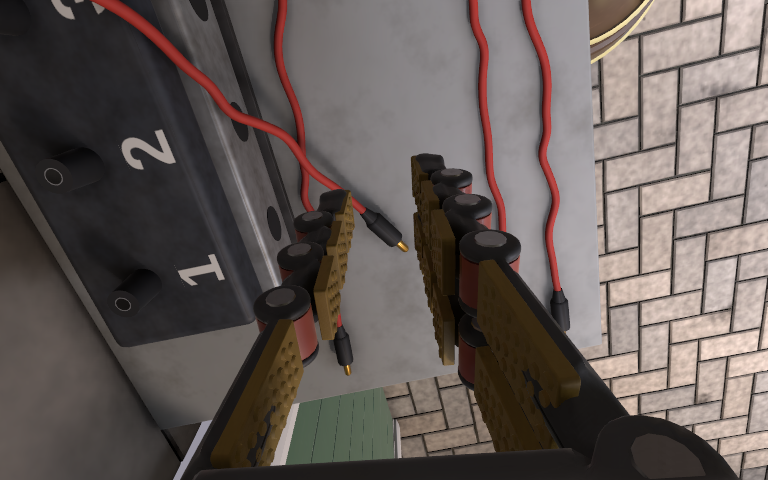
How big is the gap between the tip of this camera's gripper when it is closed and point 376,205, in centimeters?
22.2

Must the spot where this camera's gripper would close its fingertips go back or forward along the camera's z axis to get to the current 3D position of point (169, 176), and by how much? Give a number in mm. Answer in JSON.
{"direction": "forward", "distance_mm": 93}

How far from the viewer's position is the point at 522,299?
0.08 m

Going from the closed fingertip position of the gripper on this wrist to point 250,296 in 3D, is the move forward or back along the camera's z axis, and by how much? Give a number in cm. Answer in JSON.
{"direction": "forward", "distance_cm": 13.6}

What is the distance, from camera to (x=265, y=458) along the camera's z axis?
86mm

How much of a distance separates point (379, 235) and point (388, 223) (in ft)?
0.04

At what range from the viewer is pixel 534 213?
1.291 ft

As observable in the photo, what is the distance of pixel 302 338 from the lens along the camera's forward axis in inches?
4.33

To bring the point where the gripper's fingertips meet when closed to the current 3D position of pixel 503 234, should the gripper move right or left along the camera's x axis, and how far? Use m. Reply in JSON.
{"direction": "right", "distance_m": 0.030}

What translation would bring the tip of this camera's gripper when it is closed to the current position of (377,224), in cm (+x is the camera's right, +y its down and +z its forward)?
(-0.6, -0.8, 20.1)

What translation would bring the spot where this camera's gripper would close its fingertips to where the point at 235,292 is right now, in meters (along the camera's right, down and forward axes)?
(-0.105, 0.043, 0.127)

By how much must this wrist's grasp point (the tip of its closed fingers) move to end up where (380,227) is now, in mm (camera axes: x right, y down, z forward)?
(-3, -5, 203)

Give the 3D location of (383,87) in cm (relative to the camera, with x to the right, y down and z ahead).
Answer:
(0.0, -12.7, 34.8)

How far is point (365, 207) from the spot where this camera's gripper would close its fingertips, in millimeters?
202

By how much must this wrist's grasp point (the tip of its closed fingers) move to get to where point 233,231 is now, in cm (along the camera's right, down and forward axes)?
(-10.7, 0.0, 13.0)

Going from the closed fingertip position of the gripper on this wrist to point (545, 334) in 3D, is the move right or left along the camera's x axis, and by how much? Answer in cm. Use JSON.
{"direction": "right", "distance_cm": 2.8}

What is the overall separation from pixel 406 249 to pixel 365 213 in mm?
60

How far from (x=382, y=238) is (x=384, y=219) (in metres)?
0.02

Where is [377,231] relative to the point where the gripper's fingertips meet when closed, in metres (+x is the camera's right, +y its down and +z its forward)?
(-0.006, -0.002, 0.206)

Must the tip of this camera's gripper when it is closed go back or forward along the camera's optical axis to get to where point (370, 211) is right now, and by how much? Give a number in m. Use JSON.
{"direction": "forward", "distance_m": 0.199}
